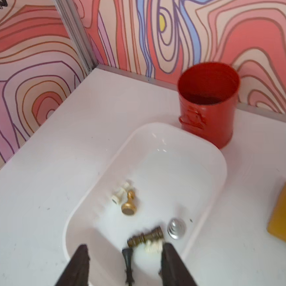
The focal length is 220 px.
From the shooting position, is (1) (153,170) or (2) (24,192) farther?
(2) (24,192)

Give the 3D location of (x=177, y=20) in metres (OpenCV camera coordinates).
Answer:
(0.068, -0.235, 0.442)

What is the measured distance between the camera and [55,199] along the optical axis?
1.414 ft

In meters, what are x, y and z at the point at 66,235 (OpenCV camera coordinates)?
(-0.112, 0.126, 0.323)

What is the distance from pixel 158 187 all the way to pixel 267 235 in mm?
168

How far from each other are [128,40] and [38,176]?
14.83 inches

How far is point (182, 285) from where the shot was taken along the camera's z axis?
0.240 feet

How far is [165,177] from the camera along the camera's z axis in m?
0.405

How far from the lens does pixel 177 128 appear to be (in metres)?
0.388

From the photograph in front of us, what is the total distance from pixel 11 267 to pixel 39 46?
0.463 m

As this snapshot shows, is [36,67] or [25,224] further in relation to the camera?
[36,67]

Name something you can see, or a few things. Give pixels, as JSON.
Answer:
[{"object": "red cup", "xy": [208, 103]}]

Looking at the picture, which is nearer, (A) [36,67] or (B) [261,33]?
(B) [261,33]

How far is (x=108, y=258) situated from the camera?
0.352m

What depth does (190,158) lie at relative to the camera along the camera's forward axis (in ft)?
1.340

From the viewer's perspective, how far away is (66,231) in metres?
0.325

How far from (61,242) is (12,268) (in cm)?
9.4

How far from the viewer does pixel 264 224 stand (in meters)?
0.337
